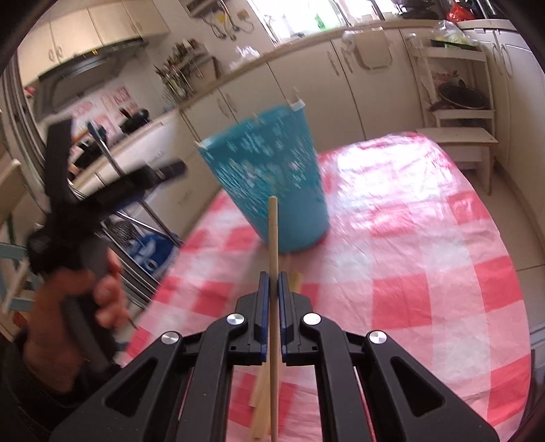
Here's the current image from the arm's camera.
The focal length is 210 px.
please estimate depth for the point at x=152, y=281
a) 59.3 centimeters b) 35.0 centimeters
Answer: a
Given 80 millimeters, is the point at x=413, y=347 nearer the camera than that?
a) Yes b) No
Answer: b
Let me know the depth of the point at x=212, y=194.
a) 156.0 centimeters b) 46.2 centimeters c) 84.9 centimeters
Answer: a
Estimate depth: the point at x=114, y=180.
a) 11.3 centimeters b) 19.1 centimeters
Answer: a
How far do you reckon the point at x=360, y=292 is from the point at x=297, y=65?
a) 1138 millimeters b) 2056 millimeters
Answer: a
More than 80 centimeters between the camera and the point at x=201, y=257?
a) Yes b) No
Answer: b
